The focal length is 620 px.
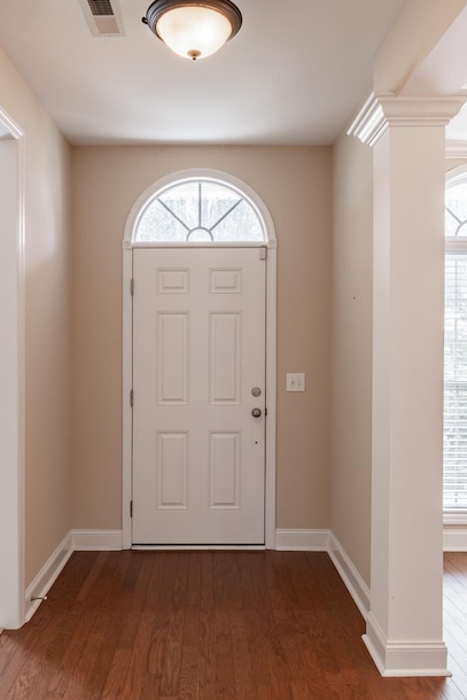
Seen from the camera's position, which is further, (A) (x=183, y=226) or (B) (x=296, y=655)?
(A) (x=183, y=226)

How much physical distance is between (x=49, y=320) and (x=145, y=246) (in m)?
0.91

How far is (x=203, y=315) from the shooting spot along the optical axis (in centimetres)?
417

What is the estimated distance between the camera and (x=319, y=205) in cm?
424

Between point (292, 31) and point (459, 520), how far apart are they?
10.4 ft

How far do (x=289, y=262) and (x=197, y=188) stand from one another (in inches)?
31.2

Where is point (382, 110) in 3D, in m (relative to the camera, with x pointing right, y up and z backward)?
(0.59, 0.95, -2.57)

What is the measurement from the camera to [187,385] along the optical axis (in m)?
4.15

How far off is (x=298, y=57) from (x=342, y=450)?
2149mm

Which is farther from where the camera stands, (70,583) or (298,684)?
(70,583)

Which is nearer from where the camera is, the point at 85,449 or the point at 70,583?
the point at 70,583

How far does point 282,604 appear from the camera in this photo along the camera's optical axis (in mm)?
3220

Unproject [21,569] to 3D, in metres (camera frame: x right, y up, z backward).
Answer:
(-1.03, -1.07, -2.93)

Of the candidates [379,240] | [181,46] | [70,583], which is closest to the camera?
[181,46]

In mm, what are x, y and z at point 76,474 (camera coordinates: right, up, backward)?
(-1062, -844, -4122)

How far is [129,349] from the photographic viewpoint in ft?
13.6

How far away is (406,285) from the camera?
258cm

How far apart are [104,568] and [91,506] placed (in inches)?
20.1

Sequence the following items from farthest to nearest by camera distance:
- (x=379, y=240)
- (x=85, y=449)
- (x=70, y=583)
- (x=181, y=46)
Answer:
(x=85, y=449)
(x=70, y=583)
(x=379, y=240)
(x=181, y=46)

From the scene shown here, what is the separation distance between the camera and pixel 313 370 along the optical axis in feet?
13.8

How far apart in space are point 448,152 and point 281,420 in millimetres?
2108

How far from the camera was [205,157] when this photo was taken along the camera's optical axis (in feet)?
13.8

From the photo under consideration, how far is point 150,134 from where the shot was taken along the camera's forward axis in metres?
3.98
